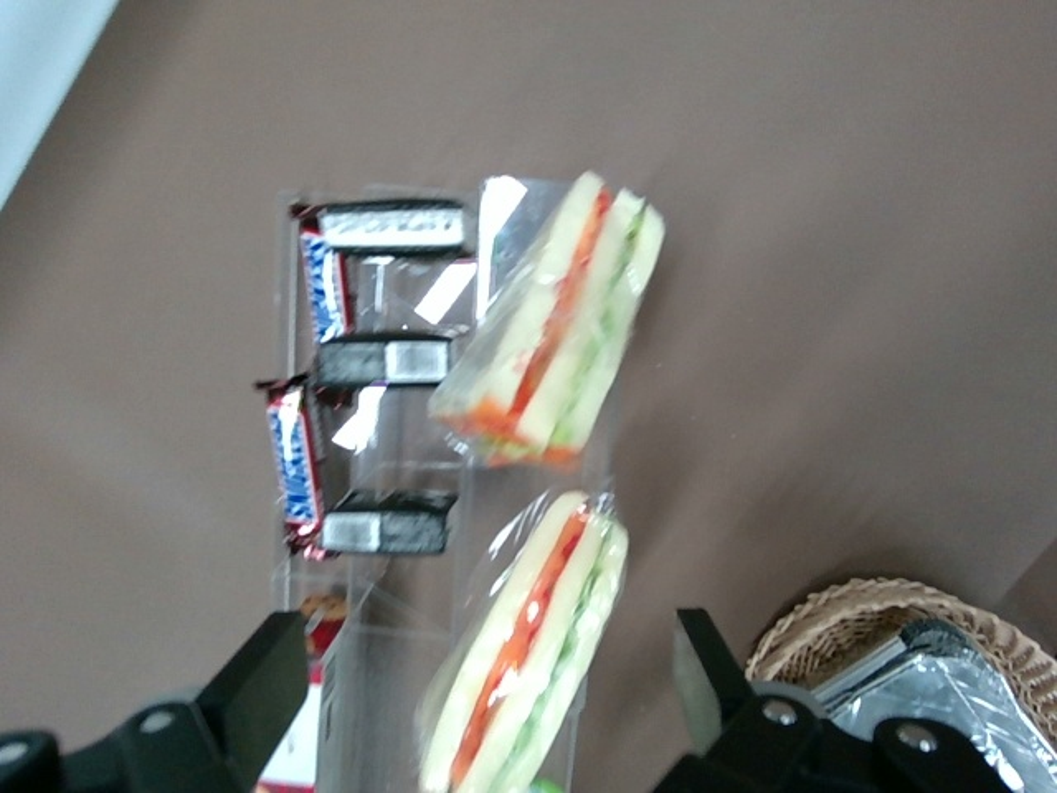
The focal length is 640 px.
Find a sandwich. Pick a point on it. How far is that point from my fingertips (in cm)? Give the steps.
Where the fingertips would meet: at (495, 616), depth ~ 15.5 cm
Sandwich: at (497, 702), depth ~ 27.4 cm
Forward = object depth - fingertip depth = 27.4 - 15.5 = 11.9 cm
Right of the fingertips ~ -0.7 cm
Down from the fingertips ~ 7.9 cm
Straight-line distance = sqrt(forward**2 + right**2 + down**2) = sqrt(11.9**2 + (-0.7)**2 + 7.9**2) = 14.3 cm
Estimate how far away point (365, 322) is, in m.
0.461
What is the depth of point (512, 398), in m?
0.228
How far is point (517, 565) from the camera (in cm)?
30.8
